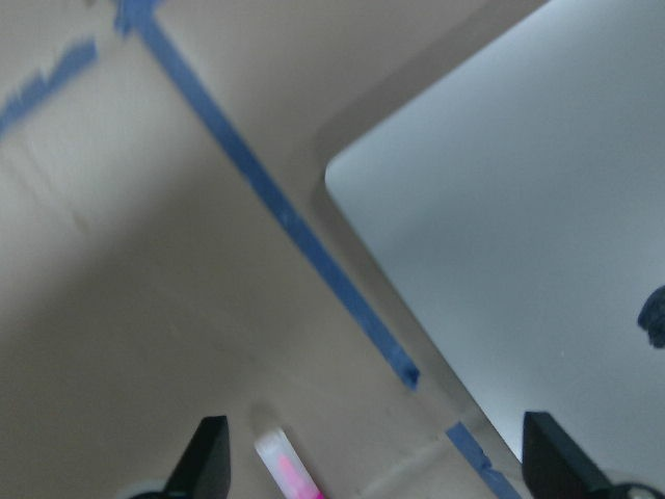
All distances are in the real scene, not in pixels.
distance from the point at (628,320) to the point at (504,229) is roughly eighty-three millimetres
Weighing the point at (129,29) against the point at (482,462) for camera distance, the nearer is the point at (129,29).
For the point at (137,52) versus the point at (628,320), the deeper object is the point at (628,320).
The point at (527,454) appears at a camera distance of one hundred twenty-eight millimetres.
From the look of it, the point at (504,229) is two hundred twenty-three millimetres from the camera.
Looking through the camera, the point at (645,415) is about two hundred fifty-four millimetres away.
